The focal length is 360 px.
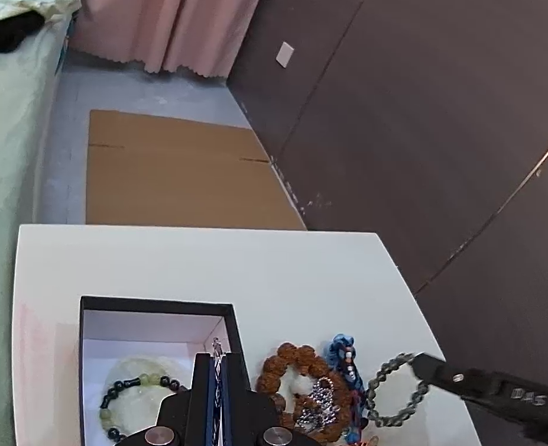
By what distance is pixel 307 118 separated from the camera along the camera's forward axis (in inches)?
49.50

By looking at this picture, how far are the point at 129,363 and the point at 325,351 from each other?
7.28 inches

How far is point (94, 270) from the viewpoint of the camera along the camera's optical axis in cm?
28.2

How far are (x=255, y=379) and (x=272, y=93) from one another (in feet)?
4.413

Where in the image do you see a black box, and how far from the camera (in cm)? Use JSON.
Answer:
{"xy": [94, 332], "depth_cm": 22.7}

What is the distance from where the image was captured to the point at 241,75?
1.686m

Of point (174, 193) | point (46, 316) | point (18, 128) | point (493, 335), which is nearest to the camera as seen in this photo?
point (46, 316)

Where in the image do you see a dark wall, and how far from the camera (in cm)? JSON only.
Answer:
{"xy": [448, 95], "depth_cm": 78.0}

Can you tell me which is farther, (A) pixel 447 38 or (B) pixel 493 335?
(A) pixel 447 38

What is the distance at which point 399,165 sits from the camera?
915 millimetres

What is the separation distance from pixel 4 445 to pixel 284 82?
1433mm

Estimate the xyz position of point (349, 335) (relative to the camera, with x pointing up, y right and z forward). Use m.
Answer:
(-0.114, 0.081, 0.360)

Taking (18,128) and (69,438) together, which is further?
(18,128)

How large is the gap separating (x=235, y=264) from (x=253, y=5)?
5.100 feet

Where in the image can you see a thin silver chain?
(216,352)

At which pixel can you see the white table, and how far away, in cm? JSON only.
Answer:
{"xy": [271, 267], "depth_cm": 38.0}

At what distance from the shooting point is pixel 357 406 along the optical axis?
0.287 metres

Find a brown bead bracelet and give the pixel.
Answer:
[292, 361]

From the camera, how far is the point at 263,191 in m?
1.283

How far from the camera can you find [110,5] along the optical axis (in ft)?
4.008

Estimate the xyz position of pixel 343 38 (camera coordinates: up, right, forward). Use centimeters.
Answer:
(61.6, 24.9, 109.7)

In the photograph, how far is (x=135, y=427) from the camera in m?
0.203
